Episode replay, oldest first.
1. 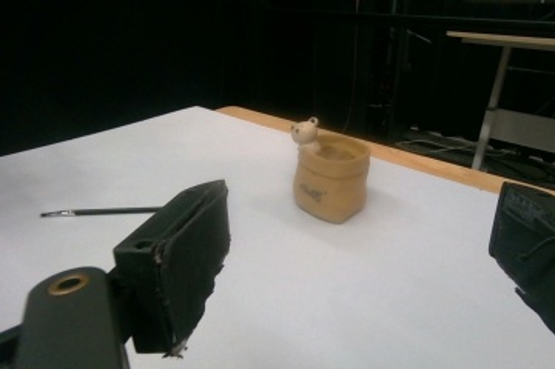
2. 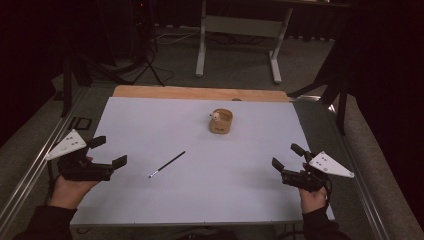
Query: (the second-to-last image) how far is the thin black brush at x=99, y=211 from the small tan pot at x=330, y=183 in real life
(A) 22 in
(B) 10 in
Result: B
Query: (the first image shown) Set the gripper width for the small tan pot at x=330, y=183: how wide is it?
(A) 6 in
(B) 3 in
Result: B
